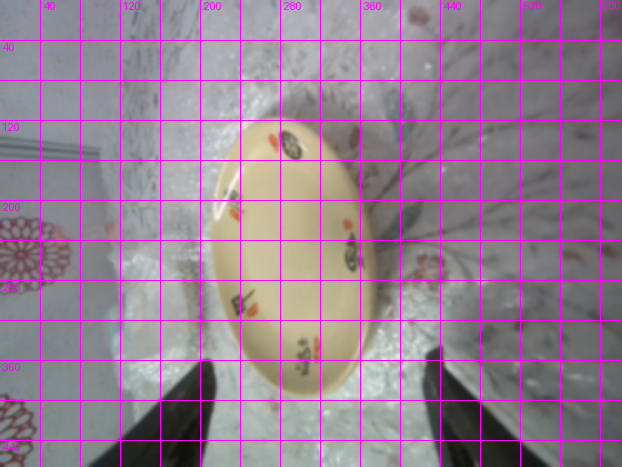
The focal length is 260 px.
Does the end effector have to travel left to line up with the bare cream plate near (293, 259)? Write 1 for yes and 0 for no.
1
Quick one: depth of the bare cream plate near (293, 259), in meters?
roughly 0.171m
